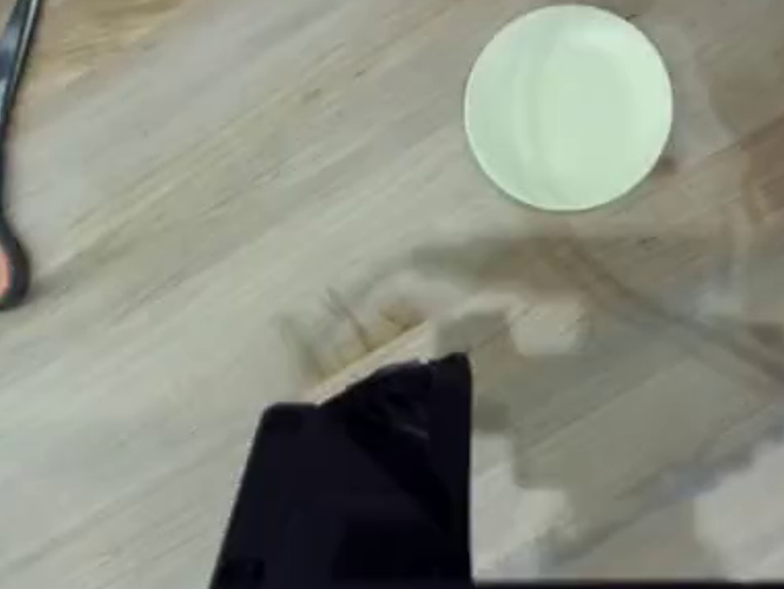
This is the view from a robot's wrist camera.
> How about the cream-yellow plate, does it exceed 9 cm across?
yes
> Say the depth of the cream-yellow plate.
around 41.9 cm
